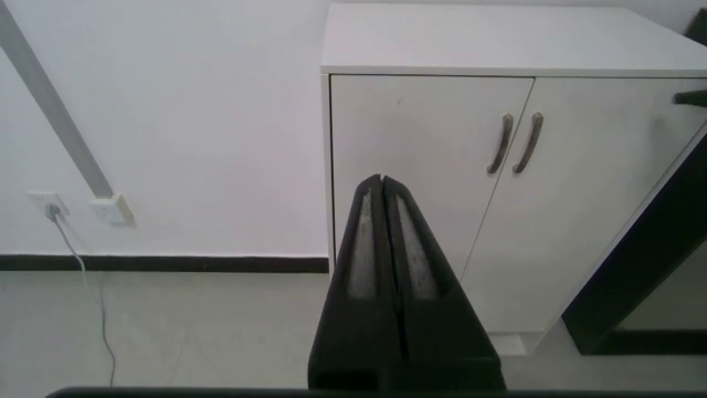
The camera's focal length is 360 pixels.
1. How far away does the surface at (548, 52) sit from the point where this was shot?
The surface at (548, 52) sits about 483 millimetres away.
2. How far away does the surface at (38, 155) sit from the point where this was shot?
It's 877 millimetres away.
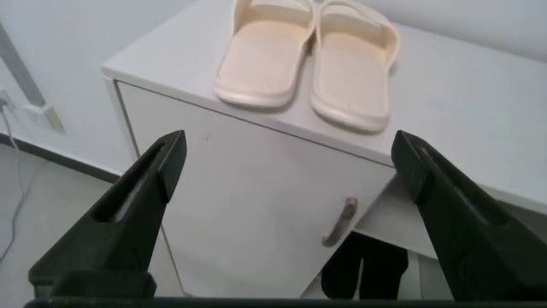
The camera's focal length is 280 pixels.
3. How far away does the surface at (38, 133) sit from the point where this was shot?
The surface at (38, 133) sits about 875 millimetres away.
4. How far away does the surface at (41, 130) sit from the point where this was shot?
It's 863 millimetres away.
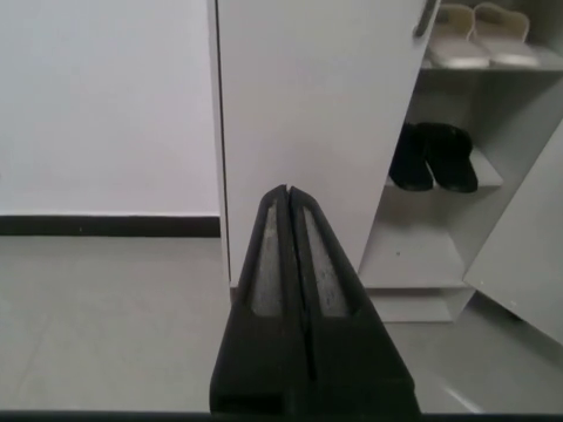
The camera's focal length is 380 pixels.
5. How far away does the surface at (540, 265) sit from the point where this was shot?
The surface at (540, 265) sits about 712 millimetres away.
6. How far away does the surface at (483, 110) sit from the point where this was shot?
It's 815 millimetres away.
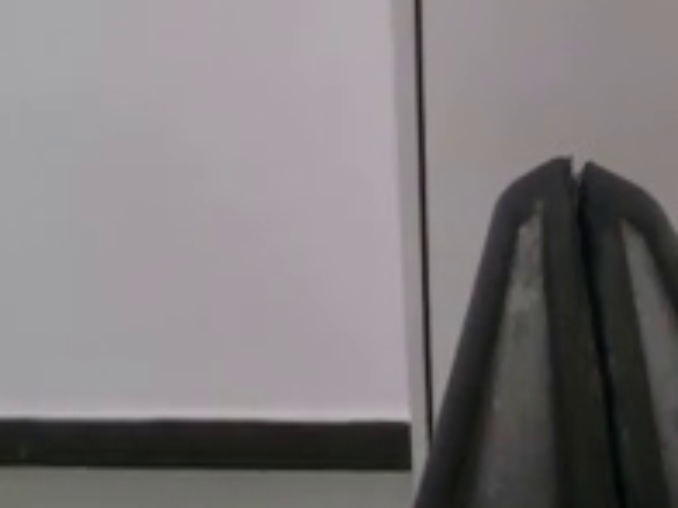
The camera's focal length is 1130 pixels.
7. How far away does the surface at (126, 19) sit from the point where this was shot?
The surface at (126, 19) sits about 861 millimetres away.
8. How far away does the surface at (243, 357) sit from the point where this was shot?
It's 1110 millimetres away.
